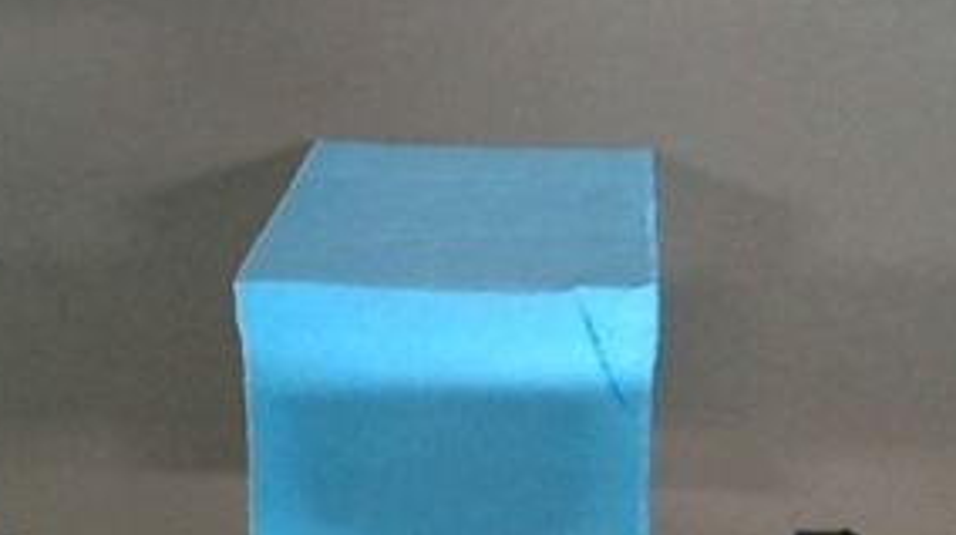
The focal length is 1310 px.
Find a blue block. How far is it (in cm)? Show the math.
Position in the image: (446, 307)
Endpoints: (248, 386), (652, 396)
Span in pixels = sqrt((652 - 248)^2 + (396 - 386)^2) = 404 px
Real span ≈ 5.7 cm
Depth = focal length * real span / span in pixels = 1310 * 5.7 / 404 = 18.5 cm
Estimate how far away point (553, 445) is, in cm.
18.2
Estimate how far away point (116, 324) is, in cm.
25.2
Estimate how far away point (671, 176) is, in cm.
23.4
